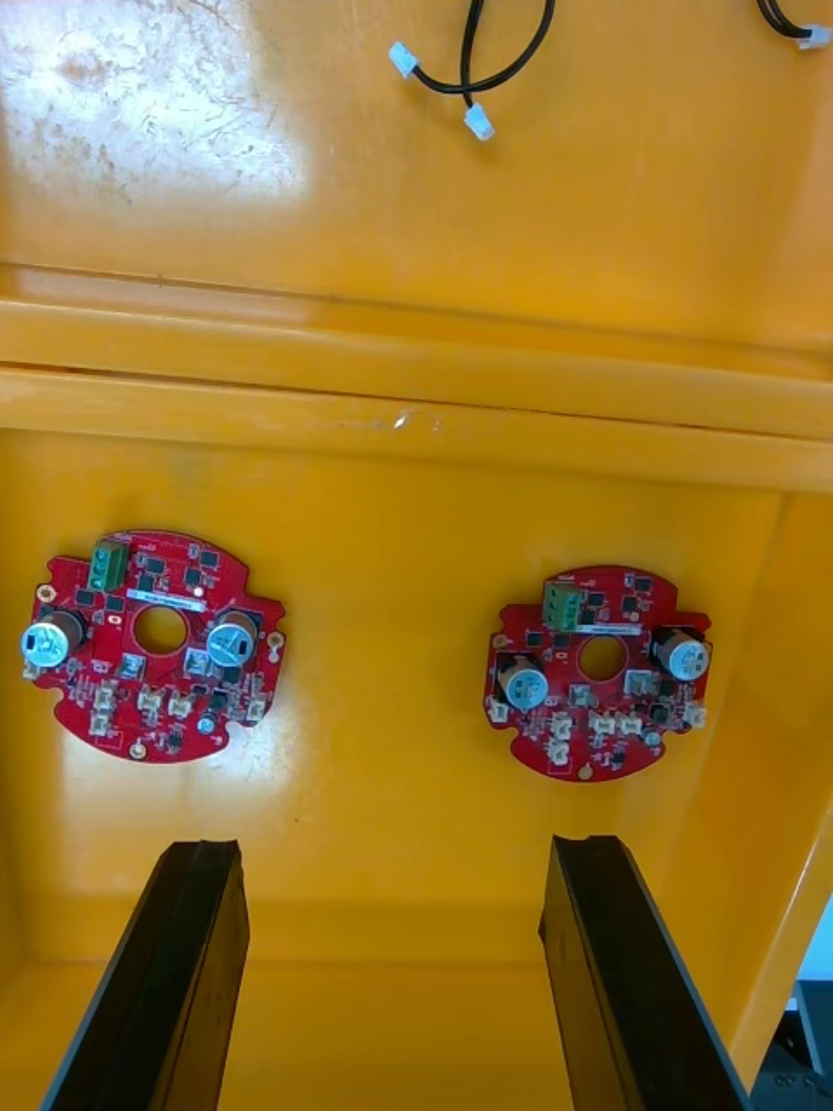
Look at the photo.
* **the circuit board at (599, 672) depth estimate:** 11 inches
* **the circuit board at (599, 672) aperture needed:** 4 inches
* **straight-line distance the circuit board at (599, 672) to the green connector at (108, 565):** 7 inches
